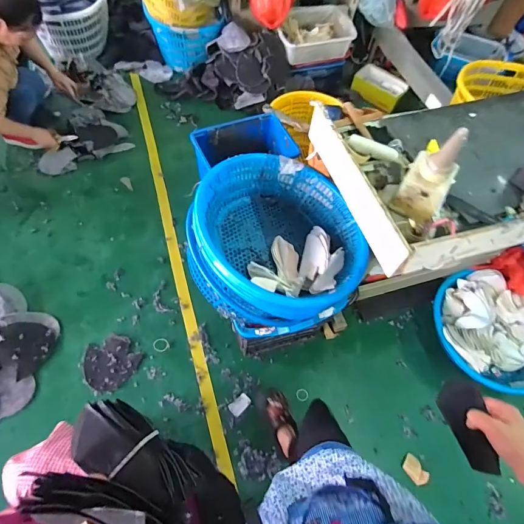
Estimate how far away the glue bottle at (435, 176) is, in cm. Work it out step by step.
Edges: (463, 127), (416, 225)
True size ≈ 25.3 cm
Apparent size = √((463 - 416)² + (225 - 127)²) = 109 px
Focal length ≈ 350 px
Depth = focal length × true size / apparent size = 350 × 25.3 / 109 = 81.2 cm
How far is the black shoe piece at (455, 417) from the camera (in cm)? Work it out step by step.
Edges: (451, 380), (498, 475)
True size ≈ 15.7 cm
Apparent size = √((498 - 451)² + (475 - 380)²) = 106 px
Depth = focal length × true size / apparent size = 350 × 15.7 / 106 = 51.8 cm
